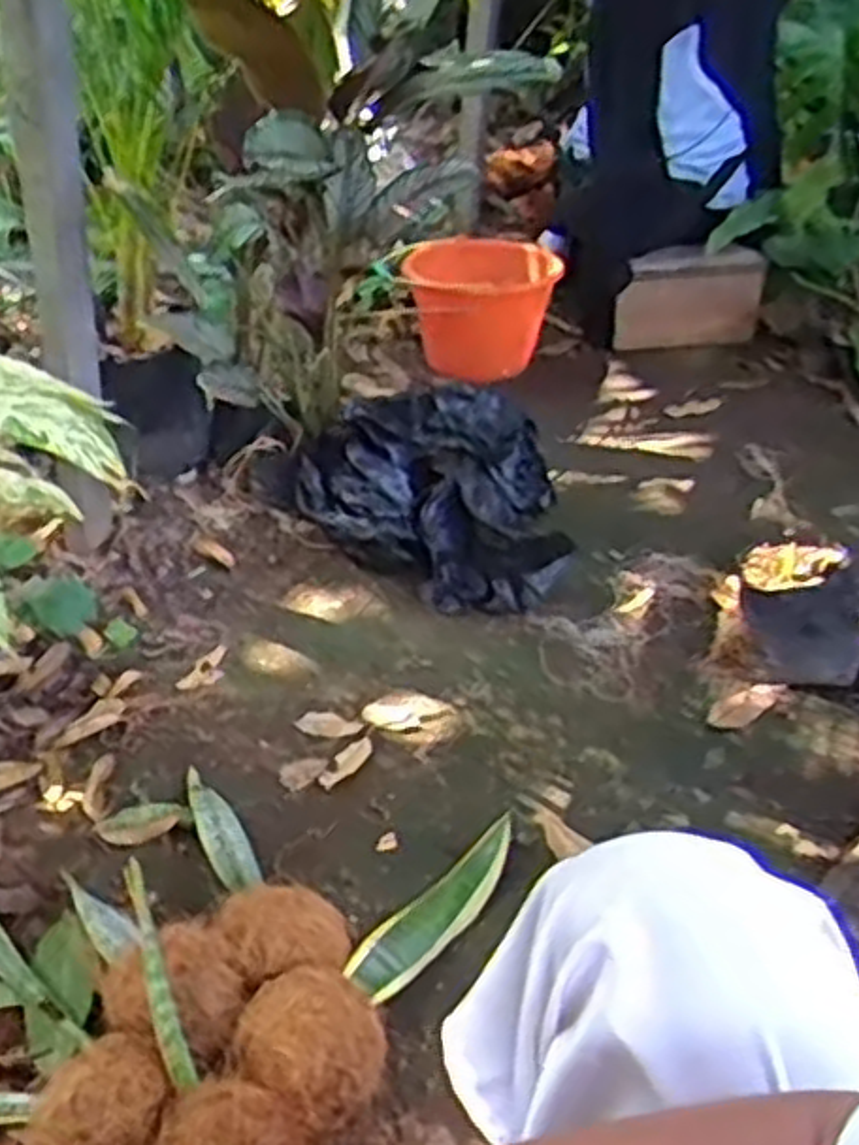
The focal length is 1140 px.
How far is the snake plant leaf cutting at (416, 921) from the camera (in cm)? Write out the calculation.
Edges: (347, 978), (511, 817)
Real size ≈ 21.6 cm
Size in pixels = √((511 − 347)² + (978 − 817)²) = 230 px
Depth = focal length × real size / size in pixels = 1140 × 21.6 / 230 = 107.1 cm
